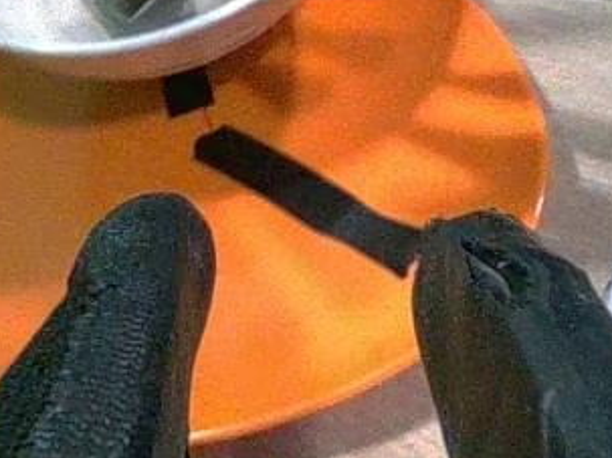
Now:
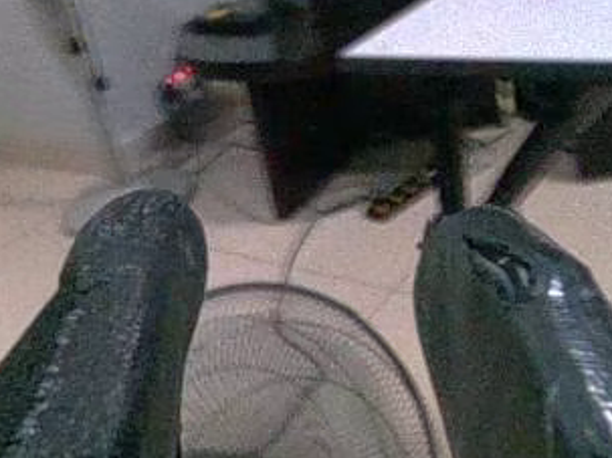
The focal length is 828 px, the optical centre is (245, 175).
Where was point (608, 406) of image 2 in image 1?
on the gripper
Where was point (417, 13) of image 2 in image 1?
out of view
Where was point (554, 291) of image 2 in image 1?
on the gripper
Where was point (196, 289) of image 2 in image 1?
on the gripper
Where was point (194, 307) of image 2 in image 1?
on the gripper
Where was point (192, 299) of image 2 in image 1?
on the gripper
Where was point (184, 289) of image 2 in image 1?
on the gripper
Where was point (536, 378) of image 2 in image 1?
on the gripper
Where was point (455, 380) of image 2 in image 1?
on the gripper
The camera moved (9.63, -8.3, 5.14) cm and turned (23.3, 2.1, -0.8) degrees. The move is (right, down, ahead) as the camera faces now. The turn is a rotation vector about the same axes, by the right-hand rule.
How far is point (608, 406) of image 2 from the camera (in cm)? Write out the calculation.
Match in image 1: it moves with the camera, so can't triangulate
Depth by eye ≈ 6.1 cm
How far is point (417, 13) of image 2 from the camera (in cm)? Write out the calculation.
Match in image 1: out of view, so can't triangulate
Depth by eye ≈ 82.1 cm
